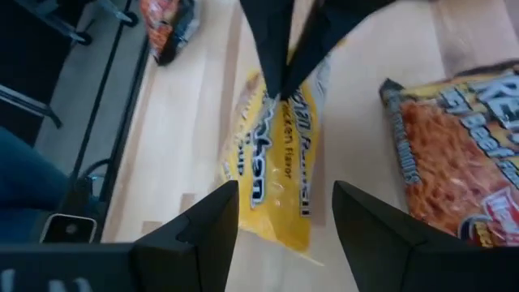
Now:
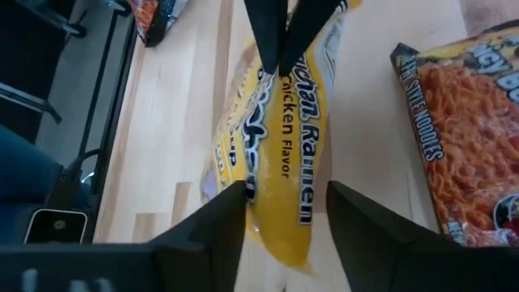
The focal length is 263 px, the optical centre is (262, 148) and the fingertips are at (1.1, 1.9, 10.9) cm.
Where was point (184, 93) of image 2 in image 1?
[192, 113]
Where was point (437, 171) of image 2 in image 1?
[414, 193]
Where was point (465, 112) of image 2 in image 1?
[437, 144]
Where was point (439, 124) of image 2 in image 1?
[417, 153]
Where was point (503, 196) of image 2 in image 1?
[465, 217]
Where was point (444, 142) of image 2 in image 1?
[420, 168]
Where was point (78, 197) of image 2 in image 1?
[88, 204]
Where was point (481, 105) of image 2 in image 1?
[449, 139]
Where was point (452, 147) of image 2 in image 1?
[427, 173]
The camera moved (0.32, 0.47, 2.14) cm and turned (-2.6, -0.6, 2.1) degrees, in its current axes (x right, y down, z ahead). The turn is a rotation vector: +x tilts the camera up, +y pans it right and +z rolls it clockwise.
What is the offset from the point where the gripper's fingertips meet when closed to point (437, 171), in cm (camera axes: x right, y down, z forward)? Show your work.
Match in image 1: (414, 193)
Lens distortion: small
Corrected for the turn = (414, 193) rotated by (2.6, 0.6, -2.1) degrees = (418, 175)
Disparity in x = 418 - 437 = -19 px
Pixels from centre = 418 - 262 = 156 px
Depth = (focal length * move right - pixels from centre * move ahead) / disparity = (263 * 0.32 - 156 * 2.14) / (-19) = (84.16 - 333.84) / (-19) = -249.68 / (-19) = 13.1 cm
Right of the camera = (x - centre x) * depth / focal length = (437 - 262) * 13.1 / 263 = 8.7 cm
Down from the camera = (y - centre y) * depth / focal length = (171 - 148) * 13.1 / 263 = 1.1 cm
From the fingertips = (right, down, depth) - fingertips = (8.7, 1.1, 13.1) - (1.1, 1.9, 10.9) = (7.6, -0.8, 2.2) cm
Is that point where the fingertips would close? no
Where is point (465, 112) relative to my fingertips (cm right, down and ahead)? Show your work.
Match in image 1: (437, 144)
Lens distortion: small
Corrected for the turn = (437, 144) rotated by (2.6, 0.6, -2.1) degrees = (441, 125)
Disparity in x = 441 - 465 = -24 px
Pixels from centre = 441 - 262 = 179 px
Depth = (focal length * move right - pixels from centre * move ahead) / disparity = (263 * 0.32 - 179 * 2.14) / (-24) = (84.16 - 383.06) / (-24) = -298.9 / (-24) = 12.5 cm
Right of the camera ~ 9.8 cm
Down from the camera ~ -1.7 cm
From the fingertips = (right, down, depth) - fingertips = (9.8, -1.7, 12.5) - (1.1, 1.9, 10.9) = (8.7, -3.6, 1.6) cm
Is that point where the fingertips would close? no
